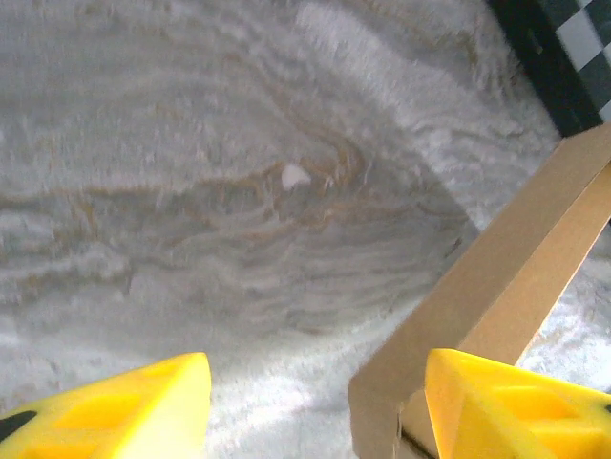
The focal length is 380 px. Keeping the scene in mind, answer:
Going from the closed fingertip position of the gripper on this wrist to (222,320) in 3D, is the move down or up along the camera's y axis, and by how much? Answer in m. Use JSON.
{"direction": "down", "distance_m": 0.026}

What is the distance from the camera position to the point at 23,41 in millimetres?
218

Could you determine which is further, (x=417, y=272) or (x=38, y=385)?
(x=417, y=272)

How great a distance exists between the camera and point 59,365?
219 millimetres

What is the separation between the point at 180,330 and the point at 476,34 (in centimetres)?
34.3

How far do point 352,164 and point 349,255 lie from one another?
0.226 ft

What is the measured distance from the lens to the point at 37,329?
0.216 metres

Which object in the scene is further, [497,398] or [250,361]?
[250,361]

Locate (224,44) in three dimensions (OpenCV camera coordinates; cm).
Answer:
(-5.9, -12.8, 25.6)

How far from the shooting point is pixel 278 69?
268 millimetres

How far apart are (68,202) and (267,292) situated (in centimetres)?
13.6

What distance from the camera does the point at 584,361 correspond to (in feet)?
1.188

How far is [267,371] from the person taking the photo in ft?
0.852

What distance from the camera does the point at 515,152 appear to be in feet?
1.115

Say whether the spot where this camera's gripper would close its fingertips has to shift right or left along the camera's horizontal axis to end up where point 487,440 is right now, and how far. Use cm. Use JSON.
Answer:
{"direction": "right", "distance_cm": 2.8}

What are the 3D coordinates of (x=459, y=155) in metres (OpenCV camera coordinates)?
(0.128, -0.064, 0.319)

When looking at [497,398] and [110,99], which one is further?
[110,99]

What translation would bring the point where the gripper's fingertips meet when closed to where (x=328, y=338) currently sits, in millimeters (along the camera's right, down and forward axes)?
(12, 44, 182)

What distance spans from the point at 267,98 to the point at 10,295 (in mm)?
199

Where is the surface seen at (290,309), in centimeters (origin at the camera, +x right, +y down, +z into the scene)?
(-1.4, 5.6, 26.6)

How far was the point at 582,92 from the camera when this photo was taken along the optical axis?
1.043 feet

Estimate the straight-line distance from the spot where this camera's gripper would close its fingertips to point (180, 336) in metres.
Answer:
0.174

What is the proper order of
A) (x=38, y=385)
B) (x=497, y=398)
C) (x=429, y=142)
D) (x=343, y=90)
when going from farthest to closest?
(x=429, y=142) → (x=343, y=90) → (x=38, y=385) → (x=497, y=398)

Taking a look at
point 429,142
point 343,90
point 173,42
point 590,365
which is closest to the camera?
point 173,42

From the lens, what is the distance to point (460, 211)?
31.8 centimetres

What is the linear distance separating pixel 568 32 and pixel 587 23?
1.00 inches

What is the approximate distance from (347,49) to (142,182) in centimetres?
18.1
